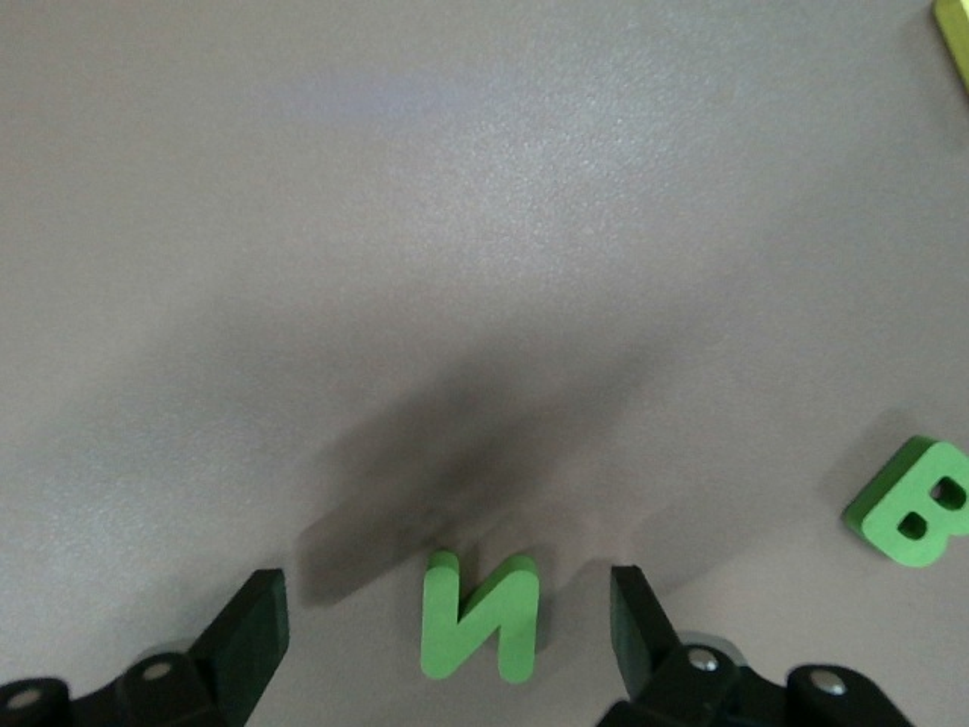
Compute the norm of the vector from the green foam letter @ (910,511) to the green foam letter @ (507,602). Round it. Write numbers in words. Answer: ten centimetres
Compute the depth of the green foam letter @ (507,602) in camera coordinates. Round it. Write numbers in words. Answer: fifteen centimetres
